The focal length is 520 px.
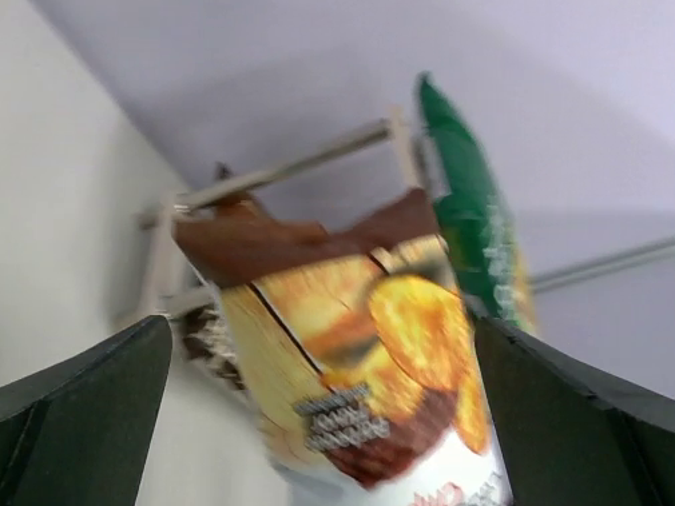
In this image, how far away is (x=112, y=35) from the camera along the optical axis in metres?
0.632

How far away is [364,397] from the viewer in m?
0.229

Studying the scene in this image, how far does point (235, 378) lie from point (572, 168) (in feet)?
2.084

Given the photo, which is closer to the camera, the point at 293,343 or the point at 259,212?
the point at 293,343

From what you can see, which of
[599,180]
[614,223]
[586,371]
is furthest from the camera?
[614,223]

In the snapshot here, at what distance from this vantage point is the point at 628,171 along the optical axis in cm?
87.2

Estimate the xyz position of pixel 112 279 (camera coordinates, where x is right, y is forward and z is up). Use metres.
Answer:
(-0.249, 0.572, -0.030)

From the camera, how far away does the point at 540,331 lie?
101.7 cm

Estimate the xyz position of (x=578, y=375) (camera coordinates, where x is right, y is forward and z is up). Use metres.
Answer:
(0.047, 0.101, -0.024)

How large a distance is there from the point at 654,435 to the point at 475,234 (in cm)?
37.1

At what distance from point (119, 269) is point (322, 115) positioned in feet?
1.136

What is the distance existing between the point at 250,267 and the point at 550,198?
2.591 feet

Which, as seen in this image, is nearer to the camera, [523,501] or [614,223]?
[523,501]

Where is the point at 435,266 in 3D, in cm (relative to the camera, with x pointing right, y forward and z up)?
(4.9, 26.4, -0.7)

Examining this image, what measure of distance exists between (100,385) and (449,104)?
0.522 meters

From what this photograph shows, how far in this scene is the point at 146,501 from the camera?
20.10 inches

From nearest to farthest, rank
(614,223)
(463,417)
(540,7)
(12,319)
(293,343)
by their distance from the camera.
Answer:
(293,343) → (463,417) → (12,319) → (540,7) → (614,223)

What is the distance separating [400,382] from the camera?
23.5 cm

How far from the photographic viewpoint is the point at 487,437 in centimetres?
26.4

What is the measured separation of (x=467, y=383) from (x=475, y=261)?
20.3 cm

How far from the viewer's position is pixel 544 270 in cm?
105.3

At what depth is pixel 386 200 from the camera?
871 millimetres

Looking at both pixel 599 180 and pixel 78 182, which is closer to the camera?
pixel 78 182
